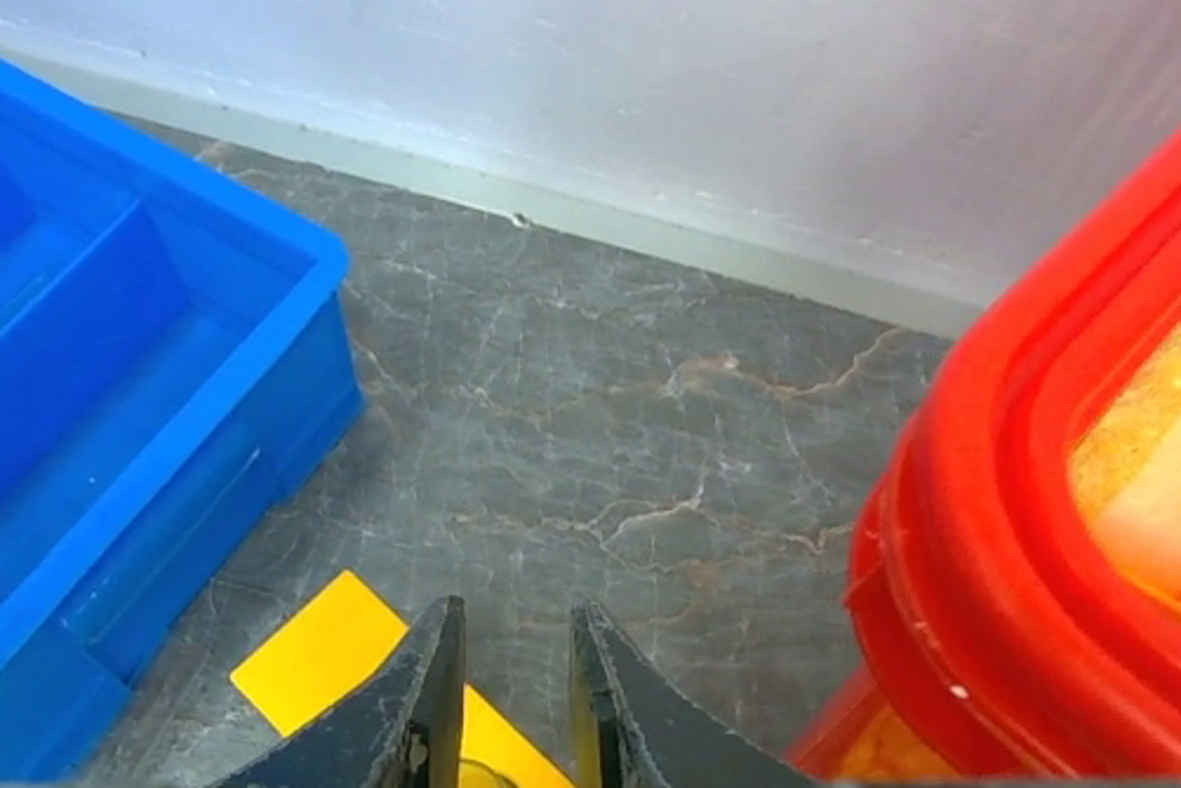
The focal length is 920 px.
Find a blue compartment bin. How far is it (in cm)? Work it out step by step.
Pixel: (64, 346)
Edge pixels: (70, 99), (70, 768)
Apparent size = 768 − 99 = 669 px
Real size ≈ 21.6 cm
Depth = focal length × real size / apparent size = 920 × 21.6 / 669 = 29.7 cm
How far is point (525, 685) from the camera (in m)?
0.312
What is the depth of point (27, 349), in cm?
30.1
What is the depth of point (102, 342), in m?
0.330
